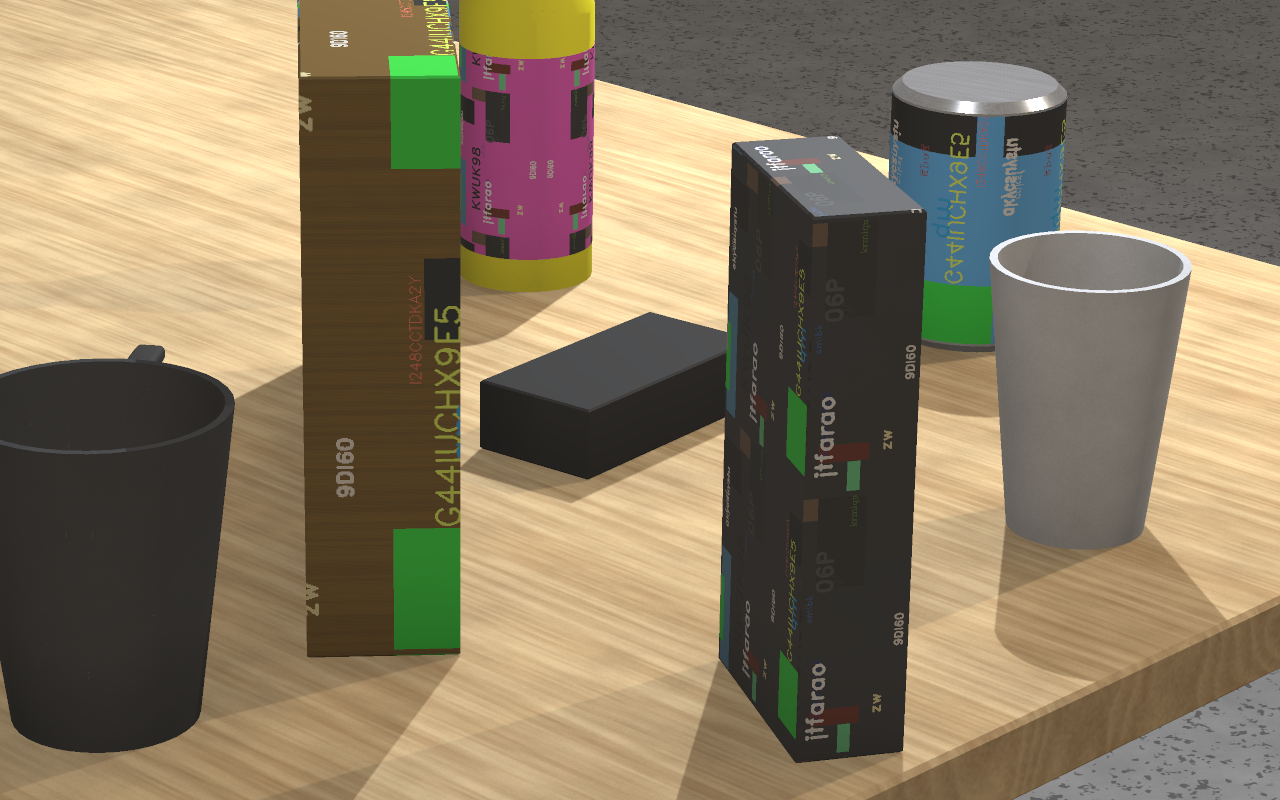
Checking the cup at column 1083, row 379 against the box at column 820, row 443, the one with less depth is the box.
Comparing the spot at column 970, row 129 and the spot at column 283, row 116, the smaller distance from the camera belongs to the spot at column 970, row 129.
Between the spot at column 223, row 535 and the spot at column 791, row 205, the lens is nearest to the spot at column 791, row 205.
Comparing the spot at column 980, row 519 with the spot at column 759, row 493, the nearer to the camera is the spot at column 759, row 493.
The estimated depth of the spot at column 515, row 659 from the camera is 1.30m.
The cup at column 1083, row 379 lies at a distance from the spot at column 980, row 519 of about 0.08m.
